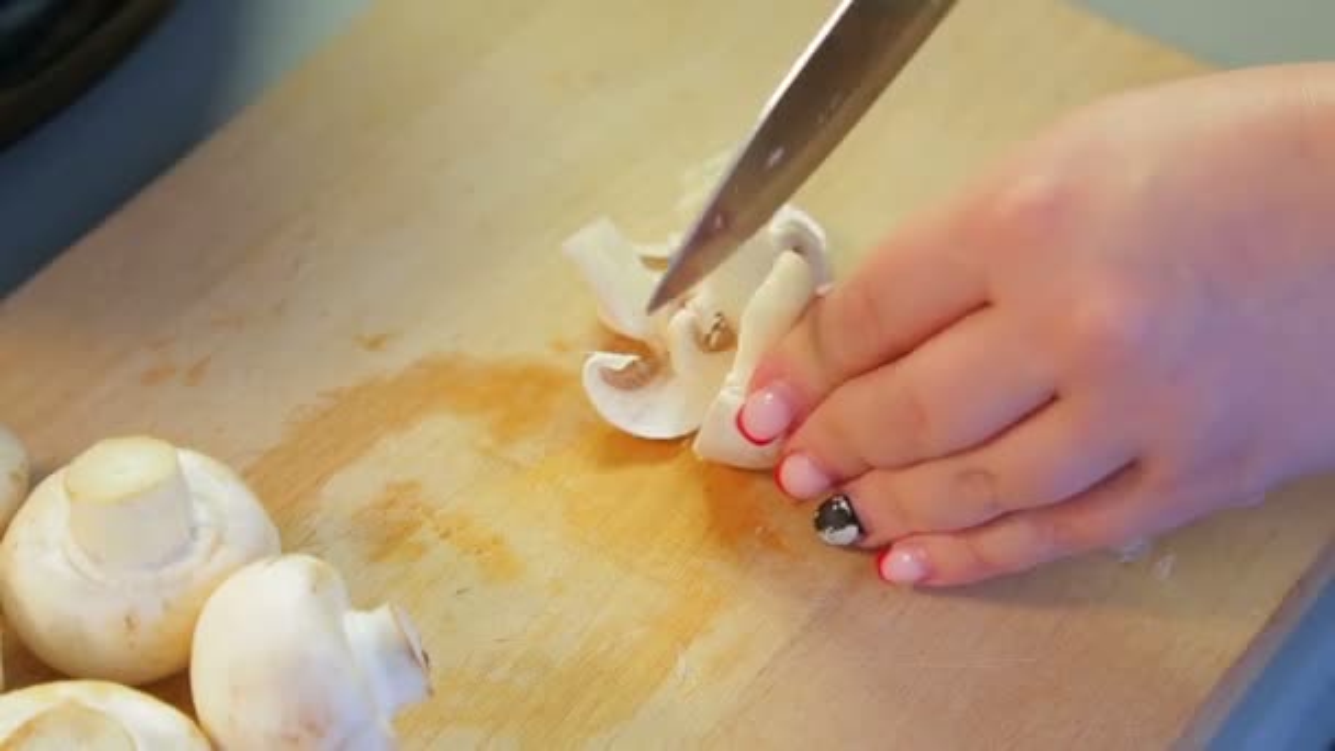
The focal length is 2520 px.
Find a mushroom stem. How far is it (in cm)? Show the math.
Location: (128, 501)
Edges: (104, 440), (154, 563)
Span in pixels = √((154 - 104)² + (563 - 440)²) = 133 px
Real span ≈ 2.1 cm
Depth = focal length × real span / span in pixels = 2520 × 2.1 / 133 = 39.8 cm
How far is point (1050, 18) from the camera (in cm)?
51.1
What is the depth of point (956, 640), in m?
0.433
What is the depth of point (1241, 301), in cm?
41.4
